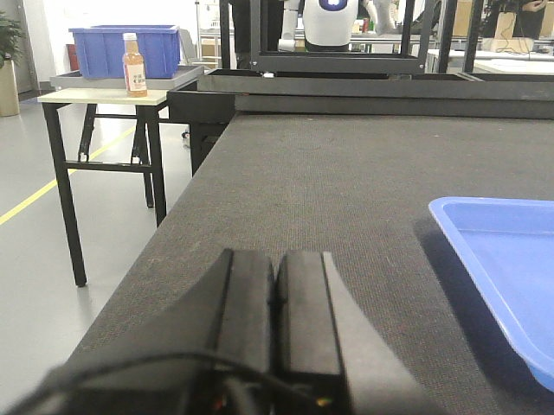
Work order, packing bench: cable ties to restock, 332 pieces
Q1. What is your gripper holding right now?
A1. My gripper isn't holding anything.

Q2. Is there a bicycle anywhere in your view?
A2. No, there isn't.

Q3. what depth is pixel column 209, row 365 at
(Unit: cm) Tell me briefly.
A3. 6.8 cm, roughly.

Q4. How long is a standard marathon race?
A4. A standard marathon is about 42.2 kilometres long.

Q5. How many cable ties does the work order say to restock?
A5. 332 pieces

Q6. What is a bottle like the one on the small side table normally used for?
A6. It is normally used for holding liquid.

